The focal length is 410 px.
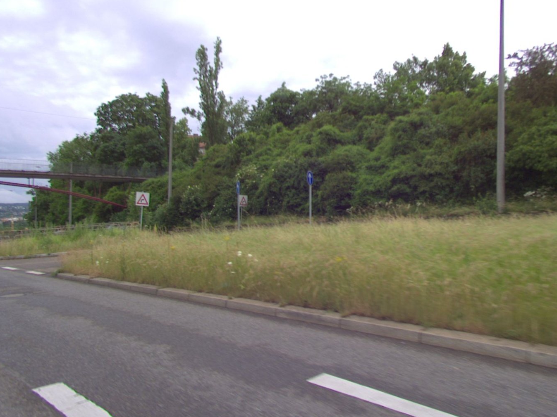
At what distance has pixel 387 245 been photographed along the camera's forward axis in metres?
8.03

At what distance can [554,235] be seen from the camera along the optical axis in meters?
6.60

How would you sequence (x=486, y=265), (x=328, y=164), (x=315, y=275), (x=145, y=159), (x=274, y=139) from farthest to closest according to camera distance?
(x=145, y=159) > (x=274, y=139) > (x=328, y=164) > (x=315, y=275) > (x=486, y=265)

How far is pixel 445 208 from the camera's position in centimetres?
2312

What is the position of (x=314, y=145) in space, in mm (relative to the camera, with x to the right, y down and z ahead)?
(3052, -5110, 34107)

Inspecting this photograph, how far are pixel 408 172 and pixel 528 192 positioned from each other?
691cm

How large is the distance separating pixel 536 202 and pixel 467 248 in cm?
1454

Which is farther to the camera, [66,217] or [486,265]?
[66,217]

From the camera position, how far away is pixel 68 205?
73356 millimetres

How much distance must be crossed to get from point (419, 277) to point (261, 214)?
97.4ft

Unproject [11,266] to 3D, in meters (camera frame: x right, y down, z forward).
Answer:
(-11.55, 2.47, 18.85)

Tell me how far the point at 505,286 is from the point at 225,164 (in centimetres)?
4137

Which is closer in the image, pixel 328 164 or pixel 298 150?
pixel 328 164

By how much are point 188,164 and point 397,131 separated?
34.7m

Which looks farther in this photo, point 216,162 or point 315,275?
point 216,162

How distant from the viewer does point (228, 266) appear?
7613 millimetres

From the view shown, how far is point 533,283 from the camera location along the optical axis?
4.97m

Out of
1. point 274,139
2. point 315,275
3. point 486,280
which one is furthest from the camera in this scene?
point 274,139

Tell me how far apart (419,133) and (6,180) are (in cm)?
4450

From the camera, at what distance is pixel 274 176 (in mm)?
33220

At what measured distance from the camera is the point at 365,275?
20.6 feet

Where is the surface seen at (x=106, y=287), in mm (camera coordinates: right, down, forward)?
(-4239, 1916, 10562)

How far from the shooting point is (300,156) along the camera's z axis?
33871mm
